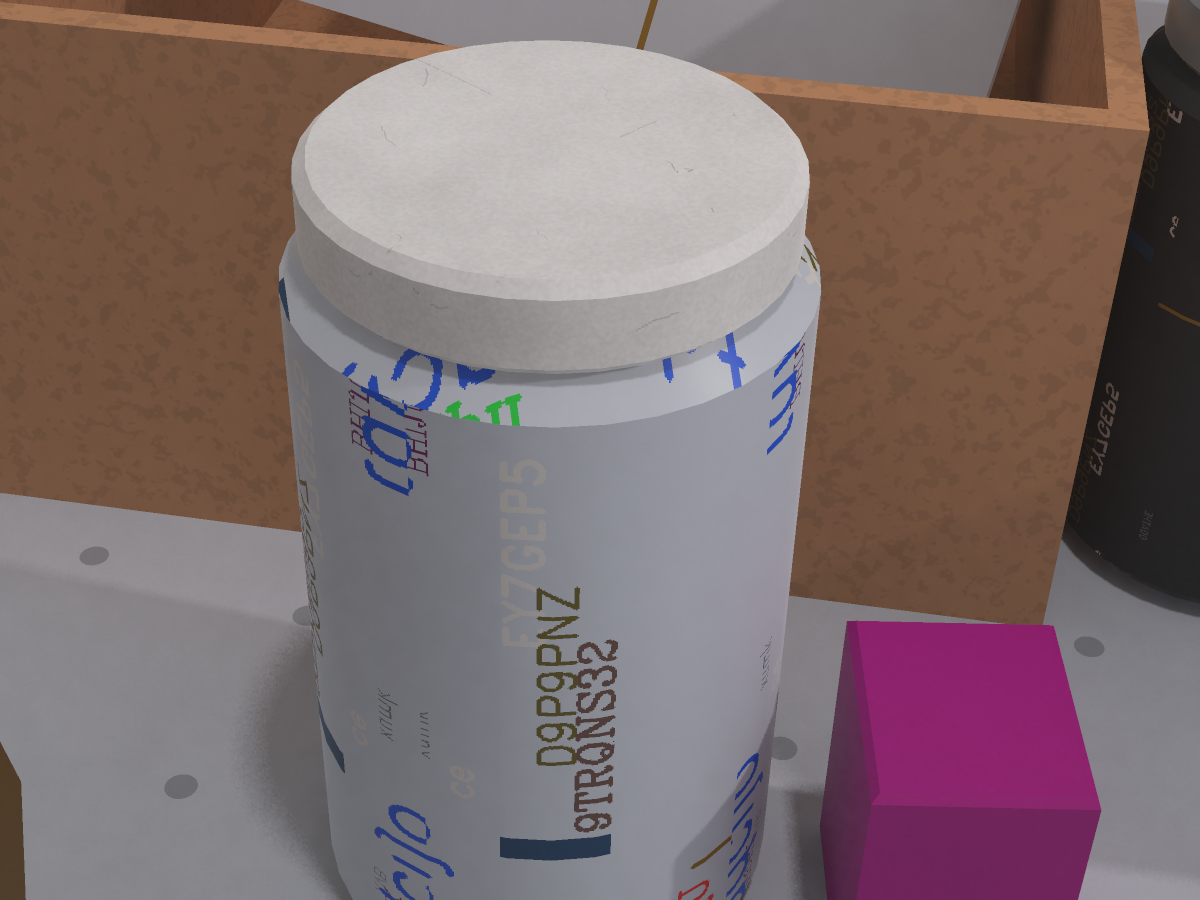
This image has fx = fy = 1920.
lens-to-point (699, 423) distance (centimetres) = 26.4
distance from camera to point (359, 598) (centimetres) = 29.1
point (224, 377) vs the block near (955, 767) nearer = block near (955, 767)
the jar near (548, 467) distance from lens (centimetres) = 26.1
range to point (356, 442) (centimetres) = 27.2
